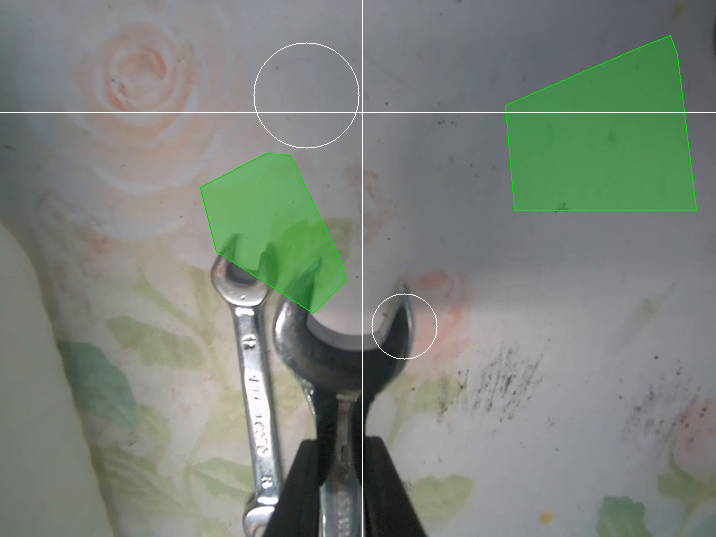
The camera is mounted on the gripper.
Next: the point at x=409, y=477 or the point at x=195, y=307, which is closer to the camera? the point at x=195, y=307
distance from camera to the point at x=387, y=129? 13 centimetres
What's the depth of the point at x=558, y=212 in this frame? 14 centimetres
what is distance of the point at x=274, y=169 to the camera 13 centimetres
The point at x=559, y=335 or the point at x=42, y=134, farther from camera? the point at x=559, y=335
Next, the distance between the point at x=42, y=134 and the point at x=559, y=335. 24 centimetres
